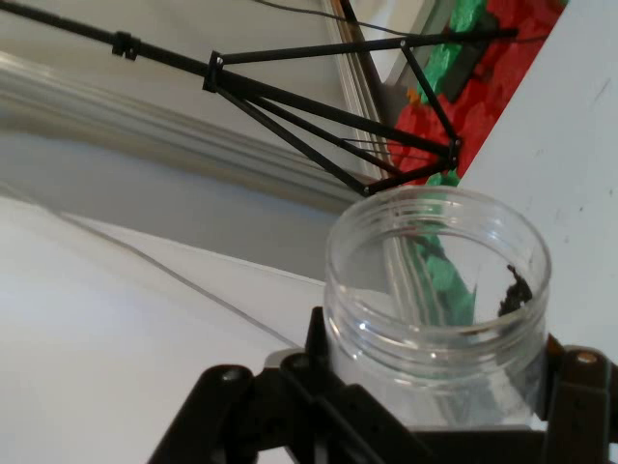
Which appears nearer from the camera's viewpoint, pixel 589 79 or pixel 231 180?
pixel 589 79

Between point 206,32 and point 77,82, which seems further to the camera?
point 206,32

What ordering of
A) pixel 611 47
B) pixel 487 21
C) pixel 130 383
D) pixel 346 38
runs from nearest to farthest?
pixel 611 47
pixel 130 383
pixel 487 21
pixel 346 38

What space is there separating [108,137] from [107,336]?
46.1 centimetres

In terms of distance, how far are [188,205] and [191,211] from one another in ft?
0.049

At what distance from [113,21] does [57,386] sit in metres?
1.231

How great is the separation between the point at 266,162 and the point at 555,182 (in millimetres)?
597

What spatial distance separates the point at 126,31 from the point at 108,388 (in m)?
1.189

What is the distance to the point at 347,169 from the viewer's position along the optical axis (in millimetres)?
1210

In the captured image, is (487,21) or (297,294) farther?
(487,21)

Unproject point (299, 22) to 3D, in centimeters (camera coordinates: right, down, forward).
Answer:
(-3.1, -79.9, 221.6)

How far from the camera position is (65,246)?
0.836m

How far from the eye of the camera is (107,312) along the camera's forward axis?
77.8cm

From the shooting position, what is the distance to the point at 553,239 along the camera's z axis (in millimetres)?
638

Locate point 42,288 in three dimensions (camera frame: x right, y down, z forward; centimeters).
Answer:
(-34.8, 7.1, 77.1)

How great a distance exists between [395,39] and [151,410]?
2.099 feet

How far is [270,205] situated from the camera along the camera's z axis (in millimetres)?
1115

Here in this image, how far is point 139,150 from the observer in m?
1.084

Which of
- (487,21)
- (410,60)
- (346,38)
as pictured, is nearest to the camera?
(410,60)

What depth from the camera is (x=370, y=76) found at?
175.9cm

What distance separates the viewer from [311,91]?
172.5cm

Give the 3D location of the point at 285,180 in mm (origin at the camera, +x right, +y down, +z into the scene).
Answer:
(-45, -107, 1153)

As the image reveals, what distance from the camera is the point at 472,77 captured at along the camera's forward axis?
1035 mm
